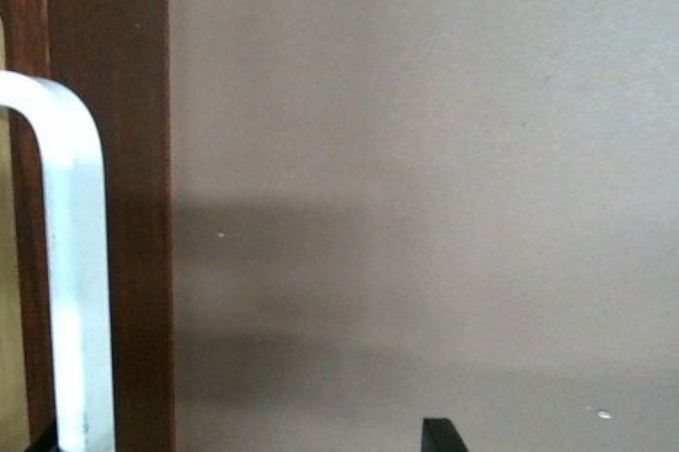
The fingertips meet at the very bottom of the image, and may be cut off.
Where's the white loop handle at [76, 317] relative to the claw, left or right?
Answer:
left
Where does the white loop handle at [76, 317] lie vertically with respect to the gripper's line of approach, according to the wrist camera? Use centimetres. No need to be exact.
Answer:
up 5
